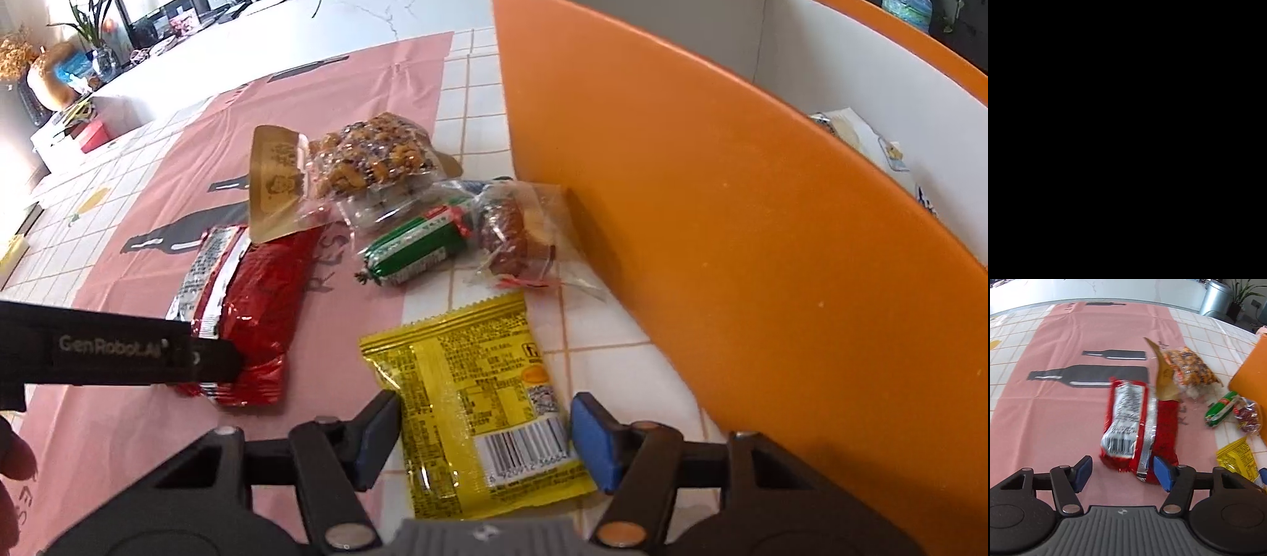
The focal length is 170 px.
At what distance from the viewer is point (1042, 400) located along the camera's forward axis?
0.19 m

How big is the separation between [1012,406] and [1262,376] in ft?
1.10

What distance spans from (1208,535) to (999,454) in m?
0.20

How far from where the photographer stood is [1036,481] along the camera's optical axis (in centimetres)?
8.2

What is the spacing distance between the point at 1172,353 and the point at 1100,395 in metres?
0.11

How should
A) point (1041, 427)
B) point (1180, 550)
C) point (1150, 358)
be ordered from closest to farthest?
point (1180, 550), point (1041, 427), point (1150, 358)

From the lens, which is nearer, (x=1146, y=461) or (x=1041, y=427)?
(x=1146, y=461)

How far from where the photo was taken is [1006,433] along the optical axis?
0.538ft

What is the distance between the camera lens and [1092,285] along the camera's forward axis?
1.15m

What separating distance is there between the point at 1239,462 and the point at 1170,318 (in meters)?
0.33

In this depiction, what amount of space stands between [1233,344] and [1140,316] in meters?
0.23

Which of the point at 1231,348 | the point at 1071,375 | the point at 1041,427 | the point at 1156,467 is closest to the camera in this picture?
the point at 1156,467

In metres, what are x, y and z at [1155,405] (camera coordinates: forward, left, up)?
(0.167, -0.027, 0.012)

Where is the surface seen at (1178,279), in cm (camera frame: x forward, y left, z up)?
(111.3, -46.0, 123.5)

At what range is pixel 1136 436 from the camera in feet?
0.48

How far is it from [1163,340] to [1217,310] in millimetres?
1423

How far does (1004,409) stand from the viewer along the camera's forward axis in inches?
7.05

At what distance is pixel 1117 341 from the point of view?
26.7cm

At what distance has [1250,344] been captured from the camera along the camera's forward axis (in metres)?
0.36

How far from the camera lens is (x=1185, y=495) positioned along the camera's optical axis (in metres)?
0.07

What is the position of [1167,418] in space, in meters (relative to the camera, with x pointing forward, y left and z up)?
(0.168, -0.039, -0.001)

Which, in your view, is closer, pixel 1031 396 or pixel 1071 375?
pixel 1031 396

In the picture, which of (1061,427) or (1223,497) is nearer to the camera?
(1223,497)
